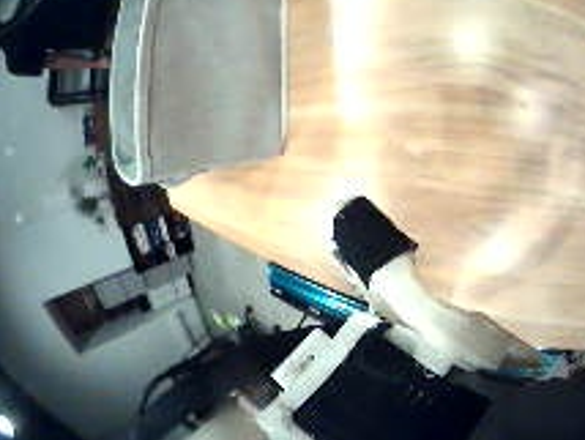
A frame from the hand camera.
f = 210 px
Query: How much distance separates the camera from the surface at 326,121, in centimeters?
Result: 19.0
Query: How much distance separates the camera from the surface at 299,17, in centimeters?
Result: 16.1
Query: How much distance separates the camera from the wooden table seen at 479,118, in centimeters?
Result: 10.7
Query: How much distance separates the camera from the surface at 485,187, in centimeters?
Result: 12.1
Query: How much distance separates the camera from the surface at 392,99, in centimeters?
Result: 14.5
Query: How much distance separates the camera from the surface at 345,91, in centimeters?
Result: 16.7
